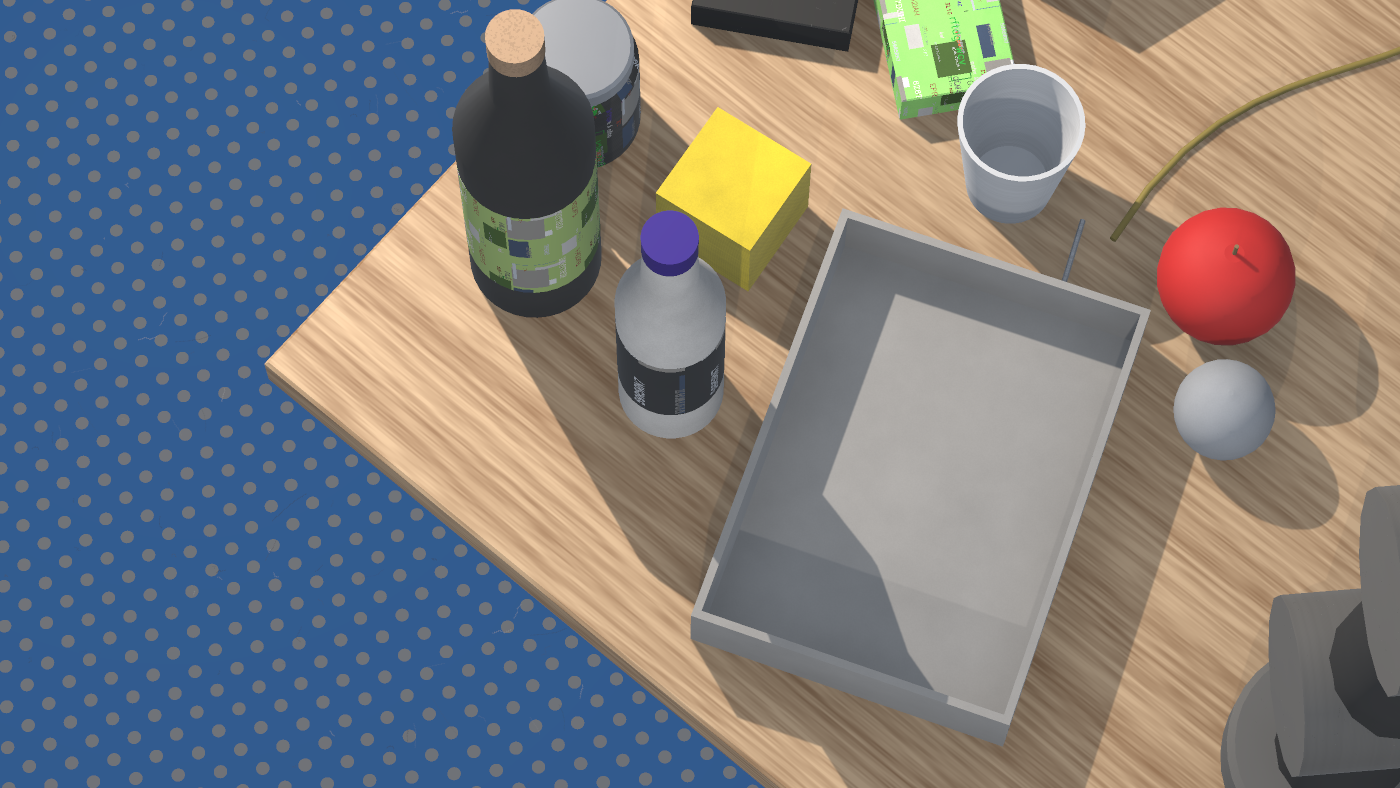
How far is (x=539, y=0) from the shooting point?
323.3 centimetres

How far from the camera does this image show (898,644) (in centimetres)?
218.3

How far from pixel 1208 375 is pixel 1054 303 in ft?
0.34

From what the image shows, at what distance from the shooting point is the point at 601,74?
2192 millimetres

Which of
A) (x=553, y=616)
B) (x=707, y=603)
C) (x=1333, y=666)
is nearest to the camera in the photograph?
(x=1333, y=666)

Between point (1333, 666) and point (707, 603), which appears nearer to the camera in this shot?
point (1333, 666)

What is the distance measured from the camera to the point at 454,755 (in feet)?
9.90

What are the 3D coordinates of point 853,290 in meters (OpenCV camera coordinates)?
(0.088, -0.059, 2.254)

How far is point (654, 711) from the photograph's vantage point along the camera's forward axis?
3.03m

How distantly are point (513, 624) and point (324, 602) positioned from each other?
0.15 metres

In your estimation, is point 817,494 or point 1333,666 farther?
point 817,494

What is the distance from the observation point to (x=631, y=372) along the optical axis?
2.15 m

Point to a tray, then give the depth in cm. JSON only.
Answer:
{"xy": [919, 476], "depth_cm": 221.6}

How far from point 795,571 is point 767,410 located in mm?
93

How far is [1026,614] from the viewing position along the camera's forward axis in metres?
2.19

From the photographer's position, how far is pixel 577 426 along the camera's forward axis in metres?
2.23

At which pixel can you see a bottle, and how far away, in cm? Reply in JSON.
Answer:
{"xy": [670, 332], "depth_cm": 208.2}

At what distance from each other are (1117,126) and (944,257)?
0.482ft

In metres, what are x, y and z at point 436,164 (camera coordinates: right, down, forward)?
(-0.214, -0.186, 3.184)
